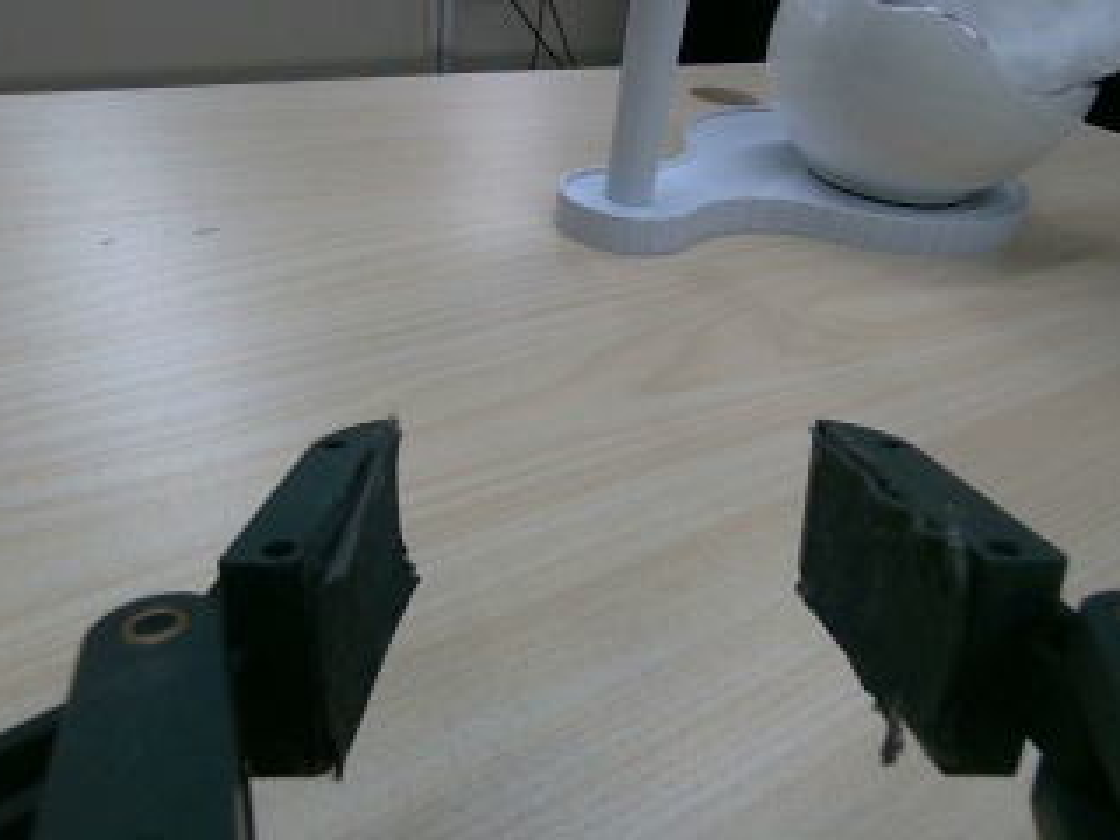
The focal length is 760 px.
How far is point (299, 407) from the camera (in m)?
0.202
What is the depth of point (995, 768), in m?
0.074
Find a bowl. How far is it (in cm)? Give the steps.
Location: (915, 127)
Edge pixels: (771, 84), (1076, 128)
Span in the image = √((1076 − 771)² + (128 − 84)²) = 308 px
Real span ≈ 12.2 cm
Depth = focal length × real span / span in the image = 760 × 12.2 / 308 = 30.1 cm
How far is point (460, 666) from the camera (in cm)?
14.4
